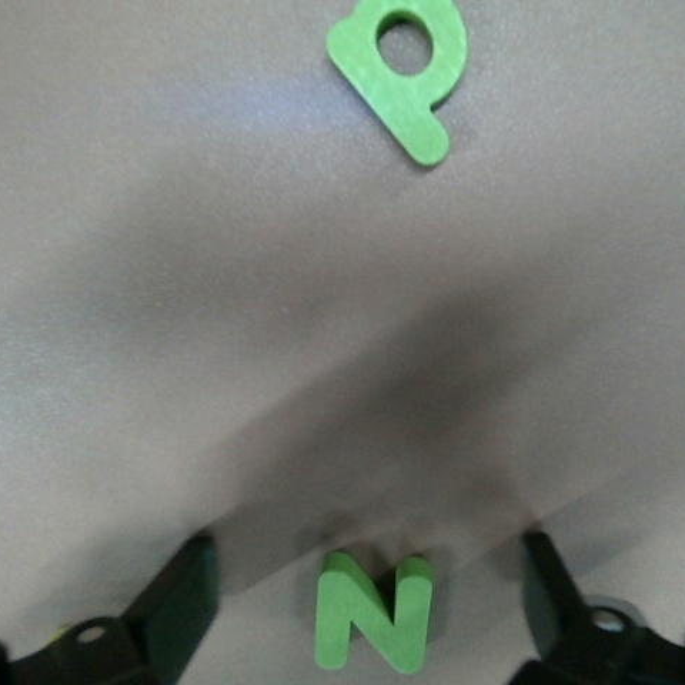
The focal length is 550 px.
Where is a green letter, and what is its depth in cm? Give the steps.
Position in the image: (348, 595)
Endpoints: (316, 609), (429, 616)
Apparent span = √((429 − 316)² + (616 − 609)²) = 113 px
Actual span ≈ 2.8 cm
Distance = focal length × actual span ÷ apparent span = 550 × 2.8 ÷ 113 = 13.6 cm
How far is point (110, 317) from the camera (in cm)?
12.8
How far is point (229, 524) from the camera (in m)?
0.141
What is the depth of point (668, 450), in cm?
13.7
